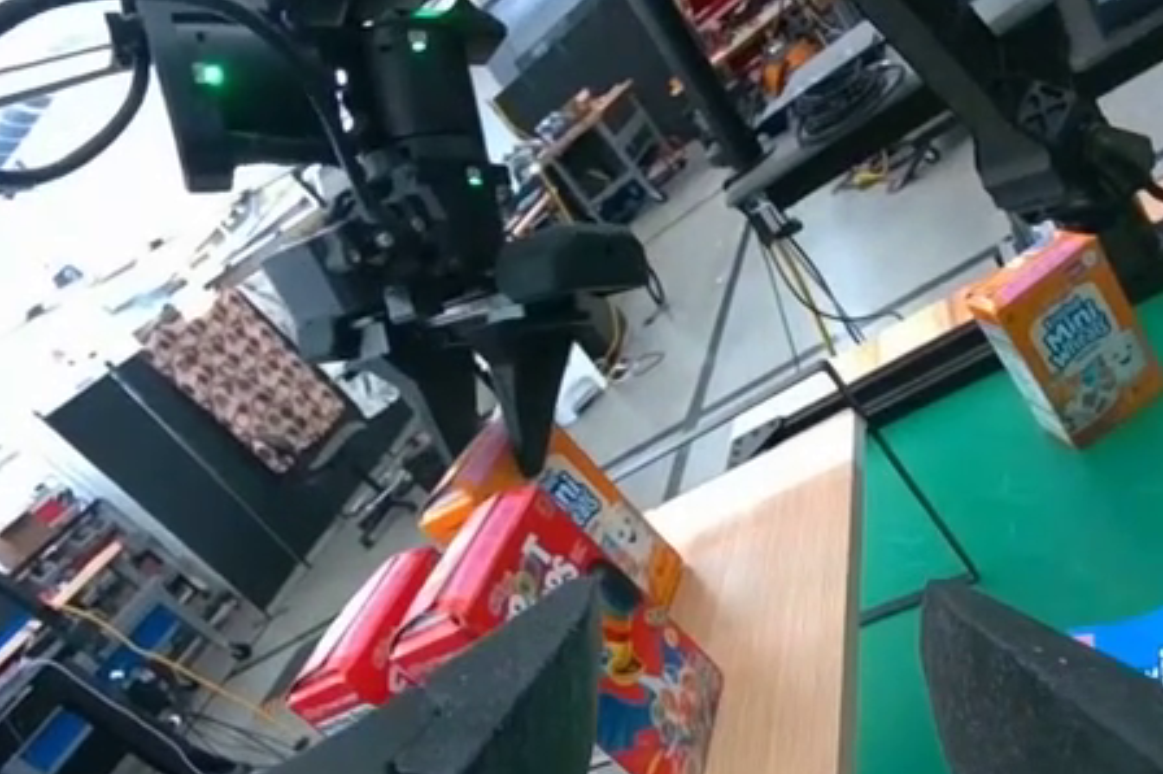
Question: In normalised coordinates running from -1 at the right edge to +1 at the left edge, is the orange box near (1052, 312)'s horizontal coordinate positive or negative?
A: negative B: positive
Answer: A

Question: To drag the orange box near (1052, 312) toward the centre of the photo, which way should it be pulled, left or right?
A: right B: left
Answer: B

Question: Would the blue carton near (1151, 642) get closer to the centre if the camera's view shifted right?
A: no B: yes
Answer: B

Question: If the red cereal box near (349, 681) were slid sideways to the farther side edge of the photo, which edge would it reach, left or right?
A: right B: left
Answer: A

